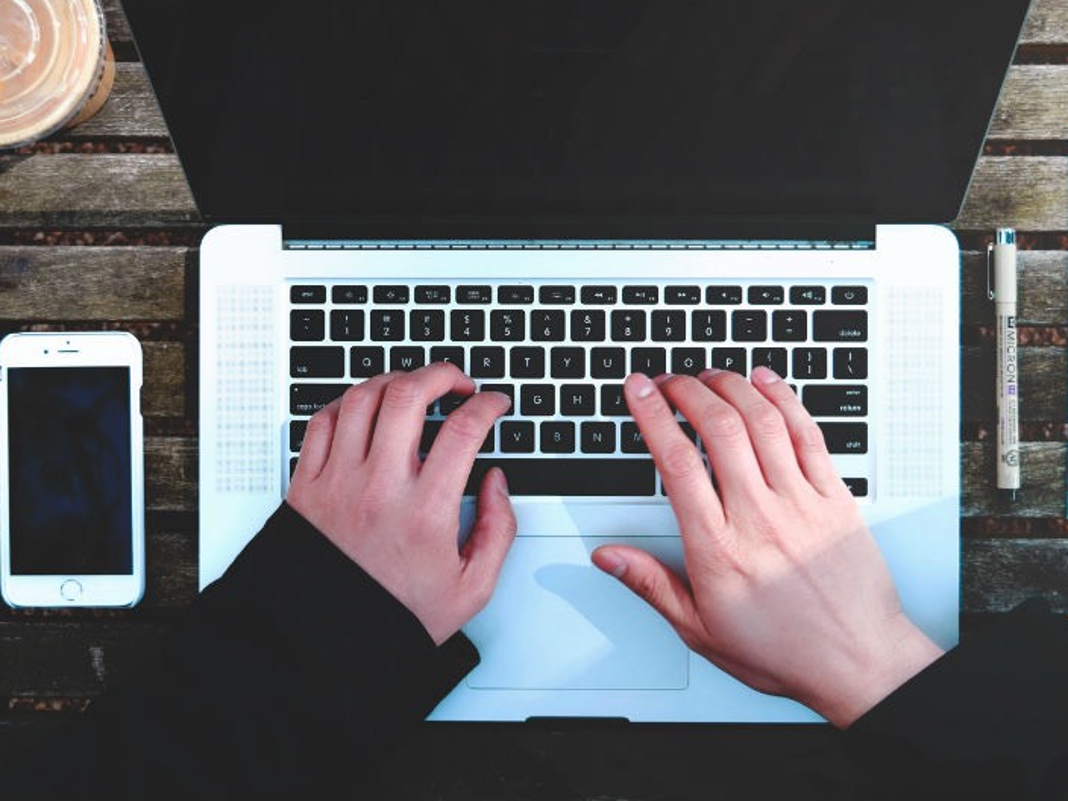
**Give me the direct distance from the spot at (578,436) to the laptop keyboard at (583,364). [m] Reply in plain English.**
0.033 meters or so.

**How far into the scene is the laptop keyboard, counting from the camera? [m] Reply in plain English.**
Close to 0.526 meters.

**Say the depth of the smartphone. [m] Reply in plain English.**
0.557 meters, roughly.

